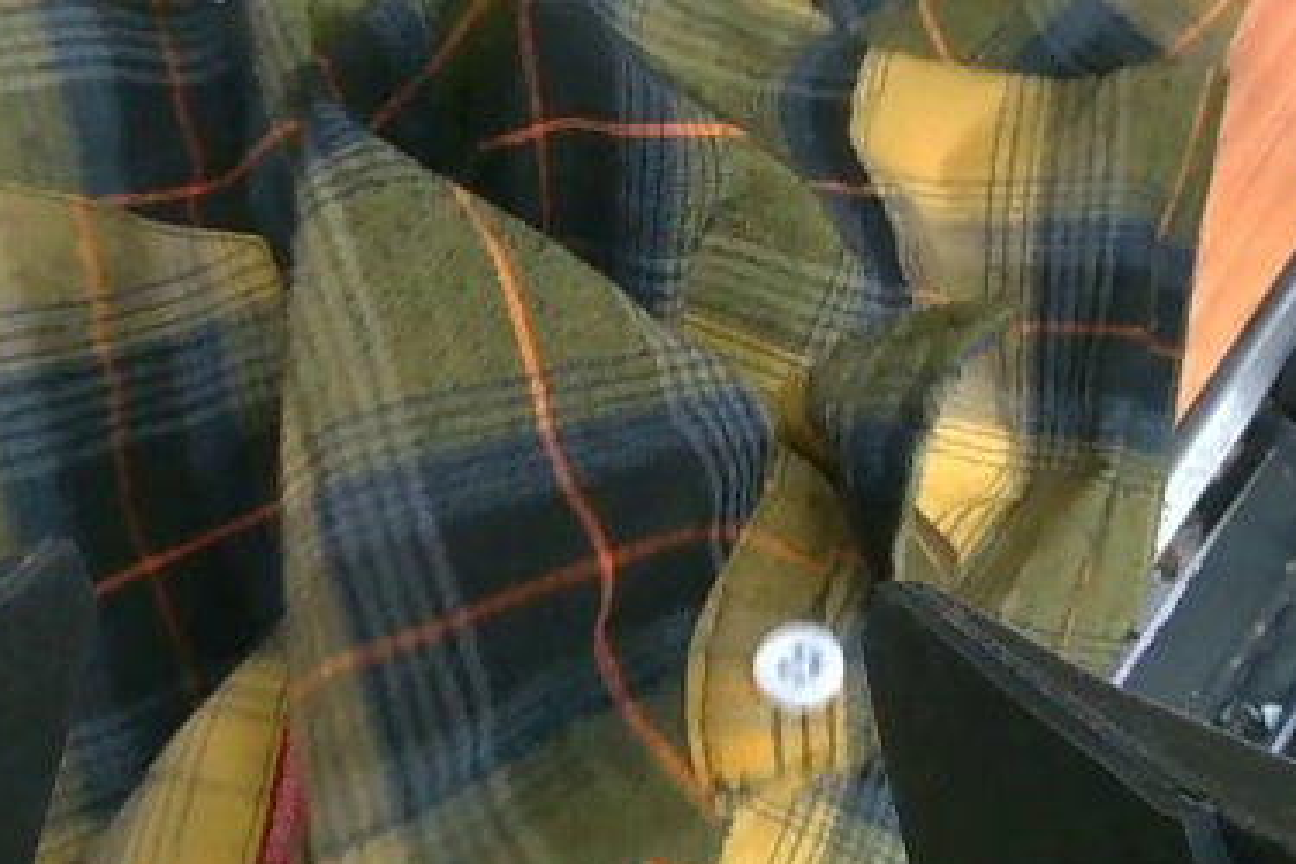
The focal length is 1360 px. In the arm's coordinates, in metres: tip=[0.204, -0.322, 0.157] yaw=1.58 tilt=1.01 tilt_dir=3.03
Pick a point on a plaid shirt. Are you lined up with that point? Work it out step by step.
Plaid shirt: at (644, 240)
Spot straight below the gripper: (422, 594)
Gap right in the picture: about 0.041 m
Gap up in the picture: about 0.061 m
Picture right, in the arm's axes = (cos(yaw), sin(yaw)) = (cos(1.58), sin(1.58)) = (-0.009, 1.000)
Picture up, in the arm's axes = (-sin(yaw), cos(yaw)) = (-1.000, -0.009)
Move = gap right * picture right + gap up * picture up = 0.041 * (-0.009, 1.000) + 0.061 * (-1.000, -0.009) = (-0.061, 0.040) m
New position = tip + move = (0.204, -0.322) + (-0.061, 0.040) = (0.143, -0.282) m
Length of the move = sqrt((-0.061)^2 + 0.040^2) = 0.073 m
Lined up (within 0.02 m)? 0.073 >= 0.02, so no
